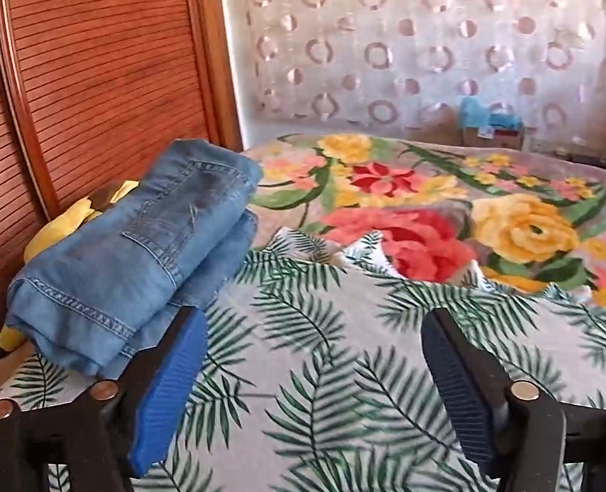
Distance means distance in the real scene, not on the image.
pixel <380, 440> to pixel <265, 171> straight line ... 98.6 cm
measured distance pixel <85, 189> to pixel <247, 135> ... 160.2 cm
pixel <265, 171> camera depth ... 116.5 cm
line length pixel <199, 42> to pixel <543, 86> ... 156.2 cm
viewer distance to pixel <247, 135> ... 231.7 cm
